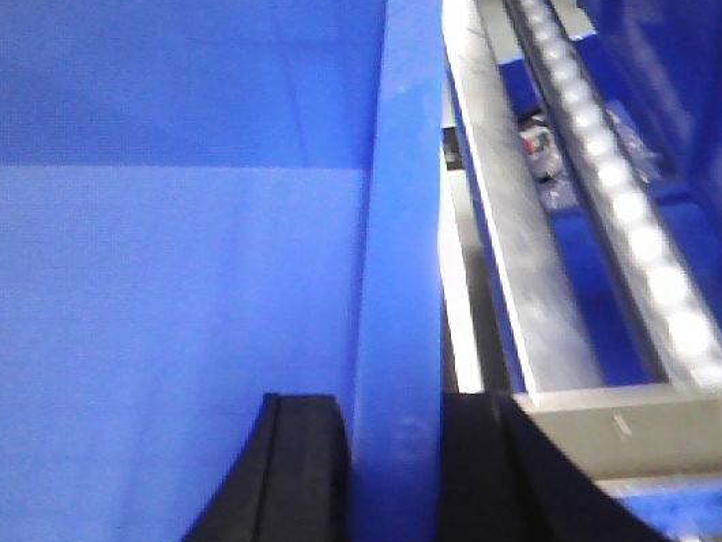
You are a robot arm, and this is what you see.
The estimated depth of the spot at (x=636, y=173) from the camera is 44.0 cm.
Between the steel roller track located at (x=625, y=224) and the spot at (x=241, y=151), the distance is 23.8 cm.
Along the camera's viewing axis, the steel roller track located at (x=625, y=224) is 40.8 cm out.
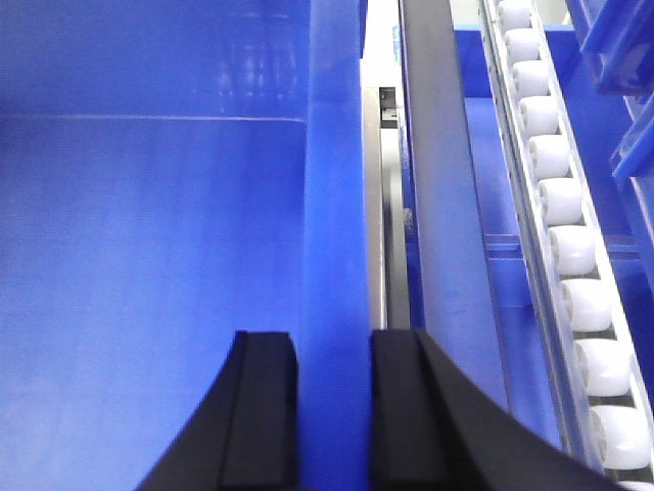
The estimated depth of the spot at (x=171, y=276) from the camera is 28.0 cm.
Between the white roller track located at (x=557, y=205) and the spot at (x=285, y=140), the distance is 18.2 cm.
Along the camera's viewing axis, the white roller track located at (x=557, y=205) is 32.6 cm out.
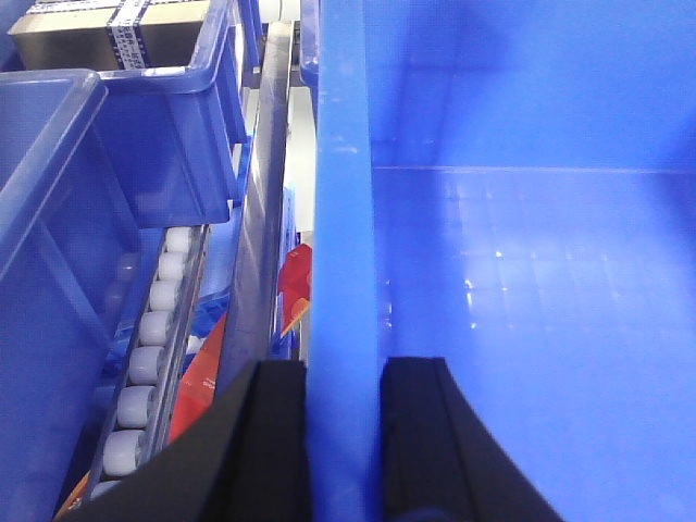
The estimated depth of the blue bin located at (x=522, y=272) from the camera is 31.4 cm.
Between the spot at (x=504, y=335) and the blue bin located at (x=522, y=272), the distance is 4.6 cm.
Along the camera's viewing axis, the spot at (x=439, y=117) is 32.5 cm out.
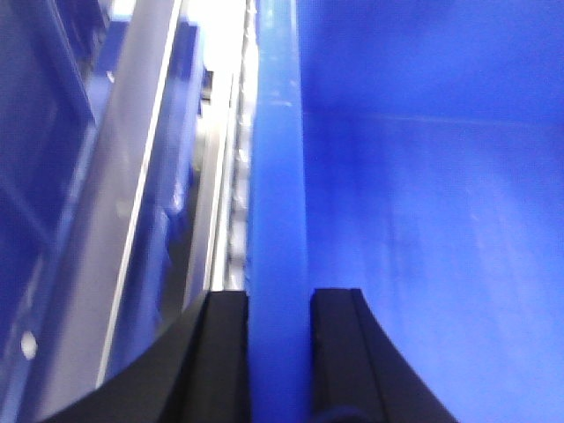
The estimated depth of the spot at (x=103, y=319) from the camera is 24.1 cm.
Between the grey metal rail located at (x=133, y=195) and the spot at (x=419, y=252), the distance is 19.3 cm.
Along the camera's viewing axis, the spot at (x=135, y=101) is 31.6 cm out.
